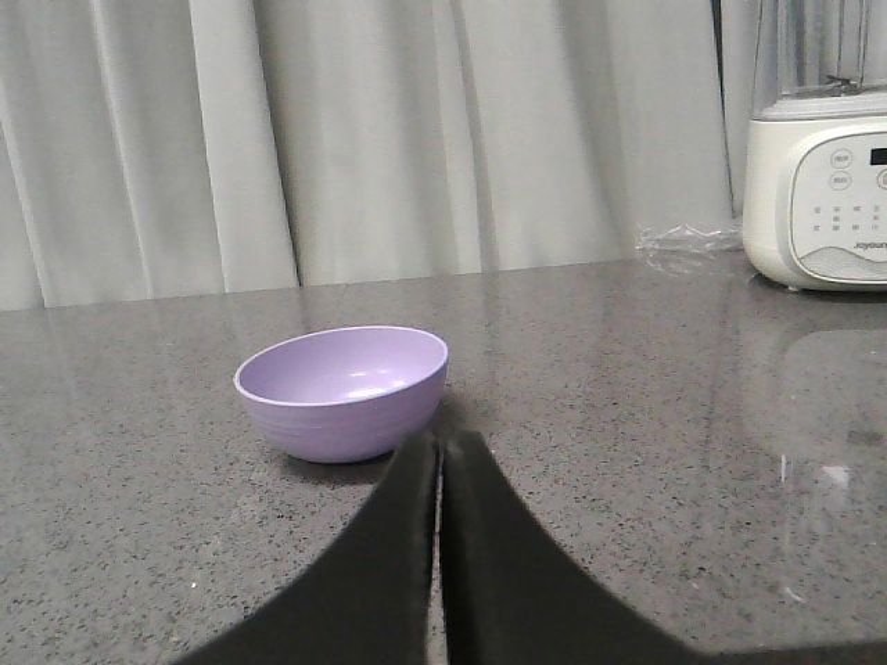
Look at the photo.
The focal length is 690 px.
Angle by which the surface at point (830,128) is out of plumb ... 43 deg
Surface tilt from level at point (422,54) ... 86 deg
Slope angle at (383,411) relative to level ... 78 deg
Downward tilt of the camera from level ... 18 deg
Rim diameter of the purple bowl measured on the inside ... 12.7 centimetres
